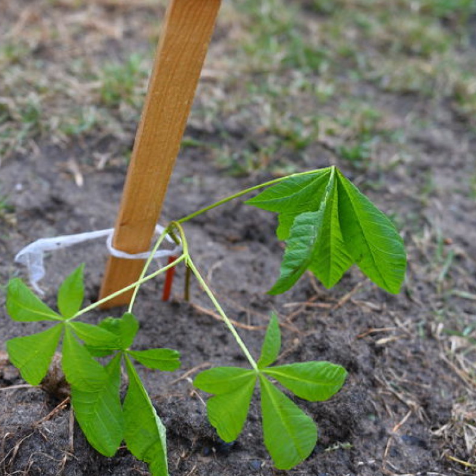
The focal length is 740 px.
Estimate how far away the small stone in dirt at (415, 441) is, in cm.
61.6
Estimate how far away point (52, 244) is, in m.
0.593
